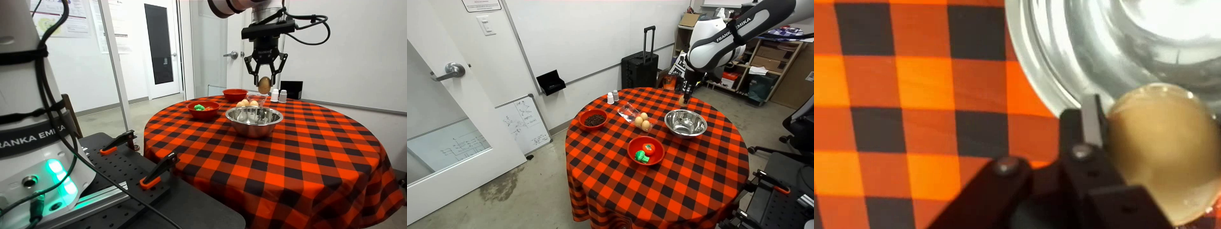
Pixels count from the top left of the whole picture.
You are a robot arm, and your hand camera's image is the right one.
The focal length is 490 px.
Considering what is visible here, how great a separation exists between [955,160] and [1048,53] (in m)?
0.16

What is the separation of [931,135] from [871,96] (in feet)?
0.17

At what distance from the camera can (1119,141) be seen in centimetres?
14.9

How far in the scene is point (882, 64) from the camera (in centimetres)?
37.2

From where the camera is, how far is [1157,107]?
5.91 inches

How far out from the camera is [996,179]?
0.12 m

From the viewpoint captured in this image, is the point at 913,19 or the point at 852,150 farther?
the point at 852,150

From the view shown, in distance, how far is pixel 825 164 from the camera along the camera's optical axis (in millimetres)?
419

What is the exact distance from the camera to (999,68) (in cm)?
35.6

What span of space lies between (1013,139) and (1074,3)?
5.15 inches

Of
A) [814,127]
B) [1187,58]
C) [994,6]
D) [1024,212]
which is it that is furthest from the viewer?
[814,127]

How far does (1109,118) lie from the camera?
0.16 m

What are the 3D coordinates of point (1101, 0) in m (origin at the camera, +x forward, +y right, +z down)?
(0.300, 0.053, -0.072)

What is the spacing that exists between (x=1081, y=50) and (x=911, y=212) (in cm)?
21.9

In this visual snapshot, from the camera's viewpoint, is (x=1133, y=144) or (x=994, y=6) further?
(x=994, y=6)

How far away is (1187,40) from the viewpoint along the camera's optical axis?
0.31m

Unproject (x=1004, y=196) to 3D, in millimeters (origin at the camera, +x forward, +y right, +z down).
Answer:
(110, -3, 18)
